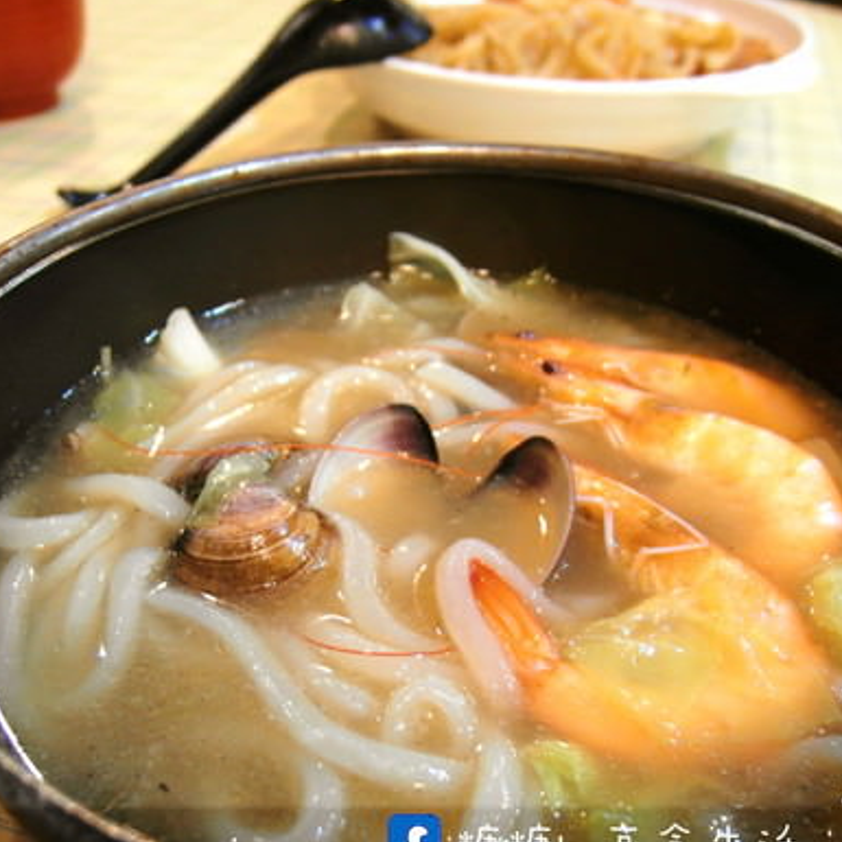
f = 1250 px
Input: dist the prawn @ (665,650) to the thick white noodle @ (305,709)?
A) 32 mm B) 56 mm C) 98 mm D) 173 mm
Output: B
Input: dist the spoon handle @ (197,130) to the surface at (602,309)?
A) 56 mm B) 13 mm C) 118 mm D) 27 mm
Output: C
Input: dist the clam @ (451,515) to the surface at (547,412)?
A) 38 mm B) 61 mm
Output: A
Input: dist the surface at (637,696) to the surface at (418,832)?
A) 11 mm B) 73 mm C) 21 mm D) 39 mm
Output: D
